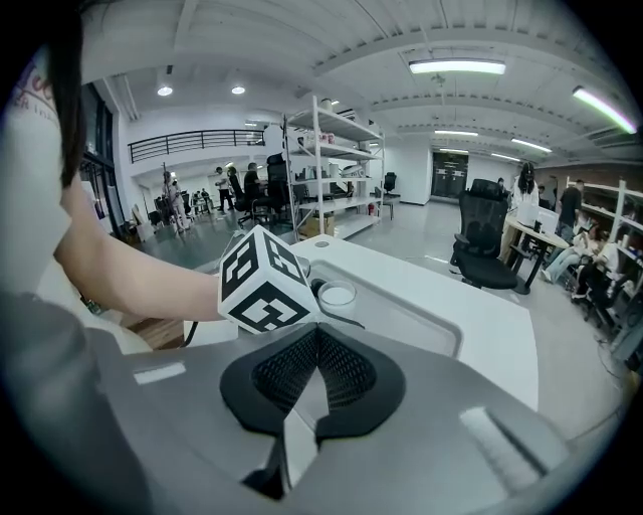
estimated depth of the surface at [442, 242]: 71.8 in
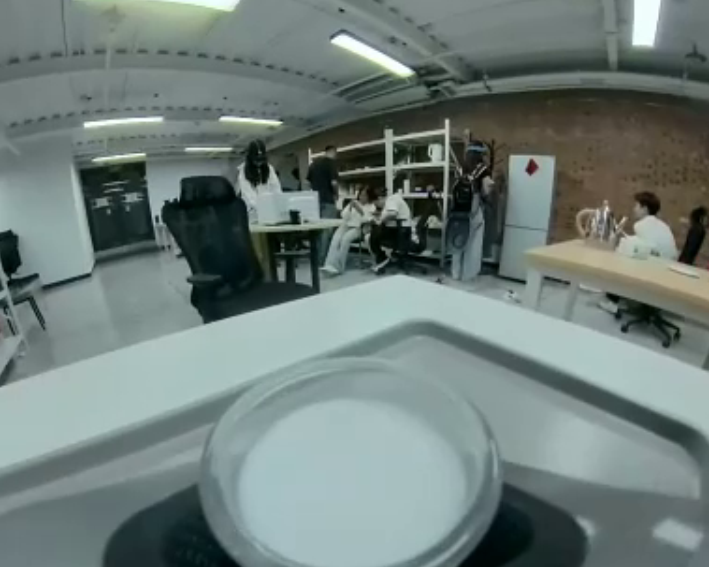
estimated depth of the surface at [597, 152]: 78.1 in
